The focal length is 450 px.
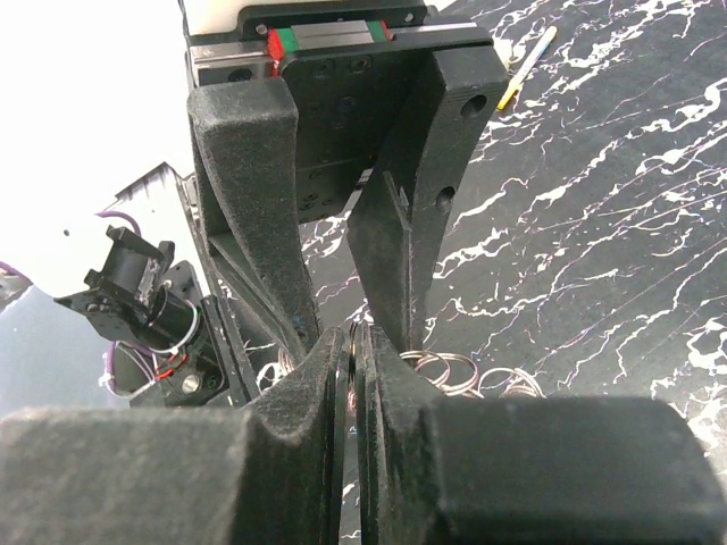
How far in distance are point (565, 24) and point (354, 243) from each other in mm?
539

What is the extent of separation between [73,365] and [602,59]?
0.725 m

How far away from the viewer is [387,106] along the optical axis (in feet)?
0.428

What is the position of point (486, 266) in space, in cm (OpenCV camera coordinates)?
(11.4, -1.0, 41.7)

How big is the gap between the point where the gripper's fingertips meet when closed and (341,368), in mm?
38

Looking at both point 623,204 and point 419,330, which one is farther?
point 623,204

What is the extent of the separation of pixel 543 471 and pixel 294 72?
0.332 feet

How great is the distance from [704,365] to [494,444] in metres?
0.372

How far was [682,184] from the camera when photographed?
0.395 meters

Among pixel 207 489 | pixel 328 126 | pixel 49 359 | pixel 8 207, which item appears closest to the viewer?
pixel 207 489

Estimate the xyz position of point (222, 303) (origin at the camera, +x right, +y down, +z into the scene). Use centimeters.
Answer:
(-16.1, 3.1, 50.6)

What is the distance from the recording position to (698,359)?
32.1cm

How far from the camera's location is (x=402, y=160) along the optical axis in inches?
5.53

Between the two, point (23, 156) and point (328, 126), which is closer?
point (328, 126)

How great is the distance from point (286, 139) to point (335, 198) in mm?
74

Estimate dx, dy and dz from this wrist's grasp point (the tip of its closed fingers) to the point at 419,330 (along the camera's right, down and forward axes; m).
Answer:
(0.029, 0.004, 0.021)

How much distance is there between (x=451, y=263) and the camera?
0.432 m

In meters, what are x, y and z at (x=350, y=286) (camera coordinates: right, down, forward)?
(-0.014, 0.010, 0.459)

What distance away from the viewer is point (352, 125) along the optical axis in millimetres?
134

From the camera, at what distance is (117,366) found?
0.514 metres

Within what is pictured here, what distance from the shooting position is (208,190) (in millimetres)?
133

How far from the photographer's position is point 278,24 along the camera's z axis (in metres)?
0.106

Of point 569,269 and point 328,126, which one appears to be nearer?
point 328,126

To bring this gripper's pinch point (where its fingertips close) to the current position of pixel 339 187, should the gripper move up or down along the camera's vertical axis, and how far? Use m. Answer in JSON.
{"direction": "up", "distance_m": 0.050}

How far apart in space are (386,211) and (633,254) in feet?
1.023

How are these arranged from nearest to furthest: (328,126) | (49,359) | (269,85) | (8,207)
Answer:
1. (269,85)
2. (328,126)
3. (8,207)
4. (49,359)

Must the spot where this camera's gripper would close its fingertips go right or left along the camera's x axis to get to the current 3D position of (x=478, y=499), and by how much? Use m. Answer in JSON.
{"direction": "right", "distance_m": 0.017}
